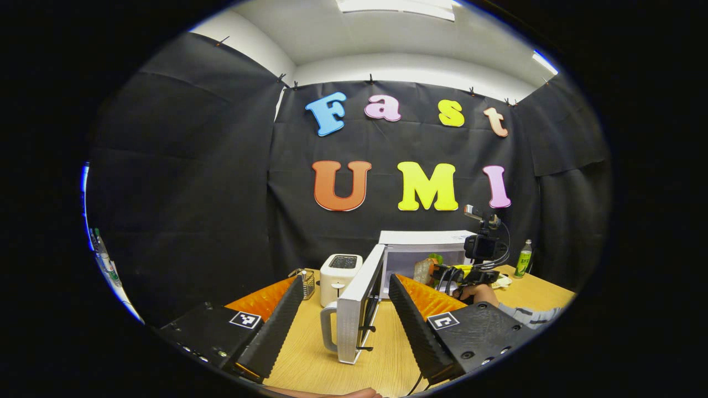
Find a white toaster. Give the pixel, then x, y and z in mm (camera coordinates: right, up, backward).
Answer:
(341,277), at (-27, -226, -429)

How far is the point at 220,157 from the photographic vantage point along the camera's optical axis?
0.61 metres

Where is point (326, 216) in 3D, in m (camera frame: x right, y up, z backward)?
(-0.130, -0.087, -0.881)

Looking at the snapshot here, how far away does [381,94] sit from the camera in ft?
3.11

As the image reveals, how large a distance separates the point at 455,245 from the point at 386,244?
8.27 inches

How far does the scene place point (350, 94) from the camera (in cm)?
96.7

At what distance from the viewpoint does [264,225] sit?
0.84m

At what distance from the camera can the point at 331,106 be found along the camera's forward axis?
0.97 meters

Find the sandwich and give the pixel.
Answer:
(428,268)

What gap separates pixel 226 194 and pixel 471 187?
1255 millimetres

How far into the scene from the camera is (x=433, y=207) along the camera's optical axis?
33.93 inches

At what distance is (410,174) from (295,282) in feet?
2.90

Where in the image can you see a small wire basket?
(308,281)

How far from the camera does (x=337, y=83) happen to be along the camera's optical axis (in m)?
0.98

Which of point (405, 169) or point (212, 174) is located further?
point (405, 169)

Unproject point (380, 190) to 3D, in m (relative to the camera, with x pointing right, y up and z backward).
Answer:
(0.146, 0.063, -0.897)

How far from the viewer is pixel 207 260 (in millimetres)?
529

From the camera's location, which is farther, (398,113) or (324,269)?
(398,113)

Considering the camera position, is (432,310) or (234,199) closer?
(432,310)

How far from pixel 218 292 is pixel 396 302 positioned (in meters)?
0.86
